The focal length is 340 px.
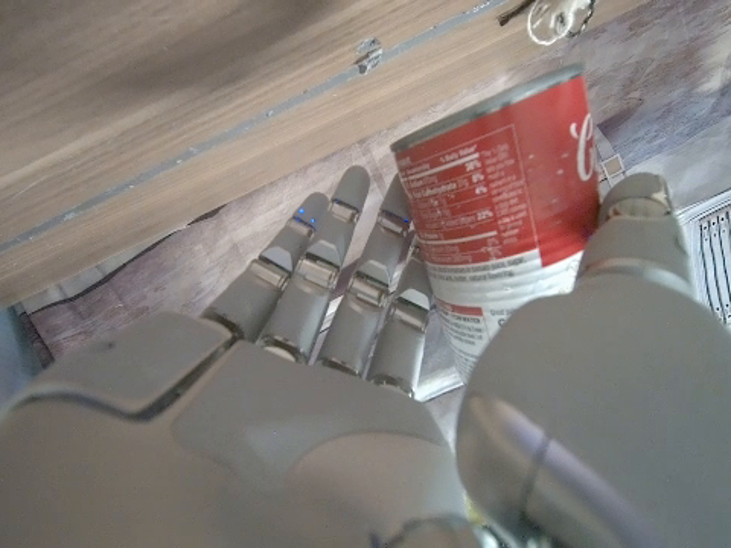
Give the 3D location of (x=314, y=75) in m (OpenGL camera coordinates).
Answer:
(-0.034, 0.123, -0.230)

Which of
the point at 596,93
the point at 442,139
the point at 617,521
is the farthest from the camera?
the point at 596,93

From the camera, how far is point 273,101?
0.784ft

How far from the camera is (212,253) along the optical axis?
1.734 ft

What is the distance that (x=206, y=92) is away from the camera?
0.613 ft

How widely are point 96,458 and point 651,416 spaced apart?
0.080m

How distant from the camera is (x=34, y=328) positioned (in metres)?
0.526

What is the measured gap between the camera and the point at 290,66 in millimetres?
203

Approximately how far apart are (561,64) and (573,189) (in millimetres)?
536

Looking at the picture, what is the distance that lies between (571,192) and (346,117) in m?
0.311

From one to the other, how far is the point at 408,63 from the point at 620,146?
39.3 cm

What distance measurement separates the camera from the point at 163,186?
1.007ft

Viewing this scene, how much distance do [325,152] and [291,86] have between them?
0.256 m

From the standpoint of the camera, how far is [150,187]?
29.3cm

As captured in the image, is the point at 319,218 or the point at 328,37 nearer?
the point at 319,218

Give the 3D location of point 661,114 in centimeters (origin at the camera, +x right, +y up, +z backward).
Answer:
(42.2, 20.9, -50.3)

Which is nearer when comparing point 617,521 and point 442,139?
point 617,521

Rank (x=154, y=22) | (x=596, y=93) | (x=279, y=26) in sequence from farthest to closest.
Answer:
(x=596, y=93) → (x=279, y=26) → (x=154, y=22)

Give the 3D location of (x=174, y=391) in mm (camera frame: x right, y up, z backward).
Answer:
(-35, -20, -60)

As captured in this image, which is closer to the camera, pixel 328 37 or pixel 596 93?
pixel 328 37

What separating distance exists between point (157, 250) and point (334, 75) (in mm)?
433

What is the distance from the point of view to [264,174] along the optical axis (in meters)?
0.443

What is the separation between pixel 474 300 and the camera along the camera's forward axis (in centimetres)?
11.3
